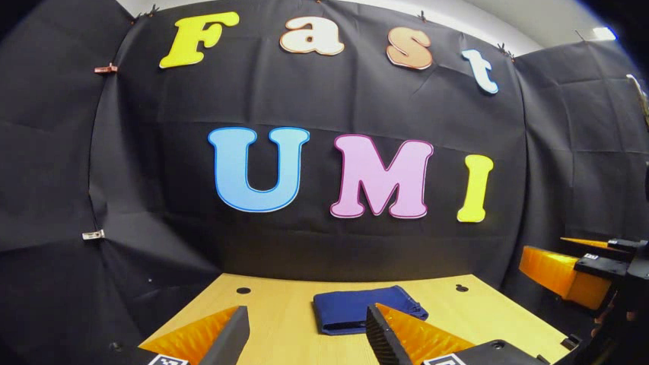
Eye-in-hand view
In the depth comparison of the spot at pixel <317, 46> and the spot at pixel <439, 308>, the closer one is the spot at pixel <439, 308>.
In the depth comparison of the spot at pixel <146, 119> and the spot at pixel <209, 270>, the closer one is the spot at pixel <146, 119>.
In the real scene, the spot at pixel <192, 242> and the spot at pixel <211, 40> are separated by 95.1 cm, point to point.
The distance between the lens and the spot at pixel <192, 242> is 83.9 cm.
The camera depth at the spot at pixel <211, 40> is 76.4 cm.
The distance from the camera to the spot at pixel <252, 81> comes out to 77.4 cm.
